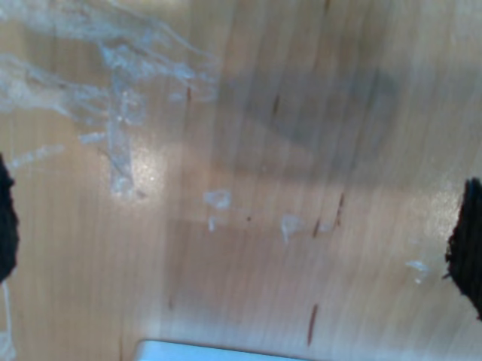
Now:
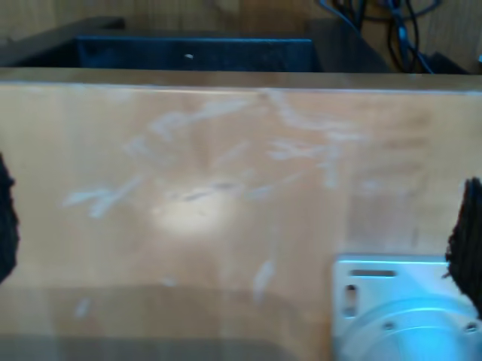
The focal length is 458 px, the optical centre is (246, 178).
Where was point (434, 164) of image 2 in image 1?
[380, 171]
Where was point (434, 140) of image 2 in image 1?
[385, 109]
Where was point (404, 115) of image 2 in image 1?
[314, 28]
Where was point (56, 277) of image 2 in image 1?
out of view
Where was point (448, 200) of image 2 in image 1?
[401, 258]
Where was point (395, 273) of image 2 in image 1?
out of view
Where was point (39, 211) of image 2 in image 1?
out of view
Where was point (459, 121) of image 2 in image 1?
[458, 65]
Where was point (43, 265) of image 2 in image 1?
out of view
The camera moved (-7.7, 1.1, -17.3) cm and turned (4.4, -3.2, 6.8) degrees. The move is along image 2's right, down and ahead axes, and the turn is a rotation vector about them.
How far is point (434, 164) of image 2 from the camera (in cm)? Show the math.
In image 1: (380, 171)
Lens distortion: small
With the camera's turn undone = (380, 171) rotated by (-4.4, 3.2, -6.8) degrees = (409, 189)
Disparity in x = 409 - 434 = -25 px
Pixels from centre = 409 - 246 = 163 px
Depth = (focal length × move right - pixels from centre × move ahead) / disparity = (458 × (-7.7) - 163 × (-17.3)) / (-25) = (-3526.6 - (-2819.9)) / (-25) = -706.7 / (-25) = 28.3 cm
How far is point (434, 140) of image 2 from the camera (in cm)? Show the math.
In image 1: (385, 109)
Lens distortion: small
With the camera's turn undone = (385, 109) rotated by (-4.4, 3.2, -6.8) degrees = (405, 126)
Disparity in x = 405 - 434 = -29 px
Pixels from centre = 405 - 246 = 159 px
Depth = (focal length × move right - pixels from centre × move ahead) / disparity = (458 × (-7.7) - 159 × (-17.3)) / (-29) = (-3526.6 - (-2750.7)) / (-29) = -775.9 / (-29) = 26.8 cm
